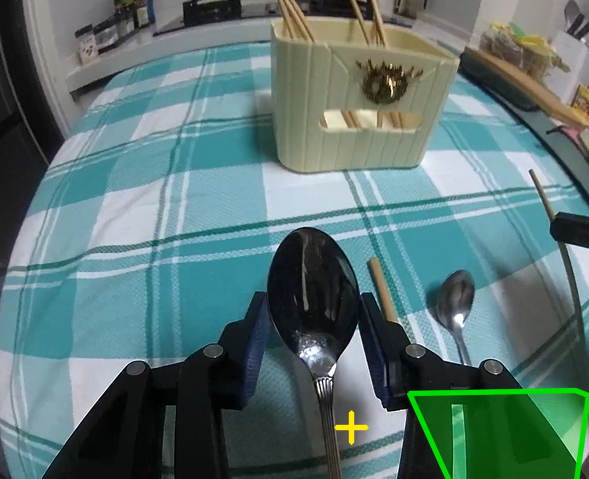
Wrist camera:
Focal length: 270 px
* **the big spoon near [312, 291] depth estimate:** 108 mm
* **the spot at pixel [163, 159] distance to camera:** 261 mm
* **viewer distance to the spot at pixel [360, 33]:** 228 mm
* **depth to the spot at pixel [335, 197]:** 231 mm
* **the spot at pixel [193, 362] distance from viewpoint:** 72 mm
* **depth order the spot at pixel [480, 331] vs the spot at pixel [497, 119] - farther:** The spot at pixel [497, 119]
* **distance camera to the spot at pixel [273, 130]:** 288 mm
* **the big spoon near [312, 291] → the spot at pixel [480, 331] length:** 151 mm
